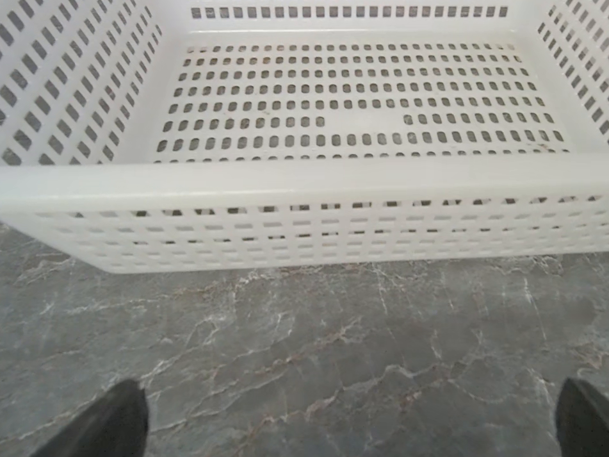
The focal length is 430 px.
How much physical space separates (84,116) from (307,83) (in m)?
0.137

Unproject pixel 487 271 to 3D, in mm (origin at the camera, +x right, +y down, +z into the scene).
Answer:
(93, 19, 213)

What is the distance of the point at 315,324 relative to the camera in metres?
0.205

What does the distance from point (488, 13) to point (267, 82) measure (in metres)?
0.180

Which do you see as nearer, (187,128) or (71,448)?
(71,448)

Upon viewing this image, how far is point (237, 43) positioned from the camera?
1.054ft

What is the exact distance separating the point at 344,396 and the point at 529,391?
0.077 metres

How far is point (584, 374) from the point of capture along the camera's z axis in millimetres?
184

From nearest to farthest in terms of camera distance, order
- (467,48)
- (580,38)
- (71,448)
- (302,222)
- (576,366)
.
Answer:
(71,448) → (302,222) → (576,366) → (580,38) → (467,48)

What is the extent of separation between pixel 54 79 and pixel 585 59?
30.7 centimetres

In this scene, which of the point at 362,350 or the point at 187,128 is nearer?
the point at 362,350

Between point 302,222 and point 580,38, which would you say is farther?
point 580,38

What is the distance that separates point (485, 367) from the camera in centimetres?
18.9

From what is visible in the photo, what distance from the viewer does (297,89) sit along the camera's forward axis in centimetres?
28.8

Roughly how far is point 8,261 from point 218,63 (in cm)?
16.7

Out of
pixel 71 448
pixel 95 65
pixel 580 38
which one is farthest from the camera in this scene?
pixel 580 38

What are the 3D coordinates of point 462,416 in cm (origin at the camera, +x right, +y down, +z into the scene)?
(6.5, 7.0, 18.0)

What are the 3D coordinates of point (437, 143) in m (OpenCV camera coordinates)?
(0.083, -0.049, 0.255)

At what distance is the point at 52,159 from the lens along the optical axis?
0.201 metres

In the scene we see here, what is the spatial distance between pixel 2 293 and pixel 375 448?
0.602 ft

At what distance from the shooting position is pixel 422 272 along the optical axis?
21.5 cm

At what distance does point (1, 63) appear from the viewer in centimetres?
17.9

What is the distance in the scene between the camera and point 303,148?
0.258m
